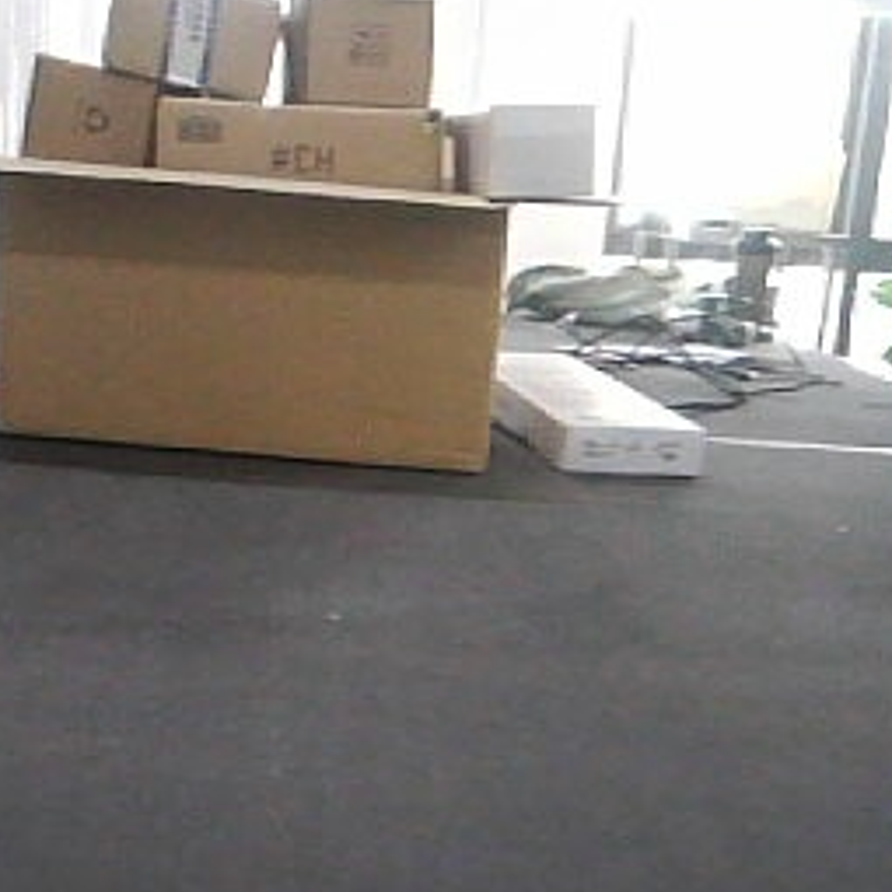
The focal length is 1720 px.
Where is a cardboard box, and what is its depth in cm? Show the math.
Location: (180, 313)
Opposite edges: (215, 450), (238, 179)
Size in pixels = √((238 - 215)² + (450 - 179)²) = 272 px
Actual size ≈ 23.7 cm
Depth = focal length · actual size / size in pixels = 1720 · 23.7 / 272 = 149.9 cm
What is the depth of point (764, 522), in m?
1.433
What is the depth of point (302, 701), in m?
0.872
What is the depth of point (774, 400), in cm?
228.8
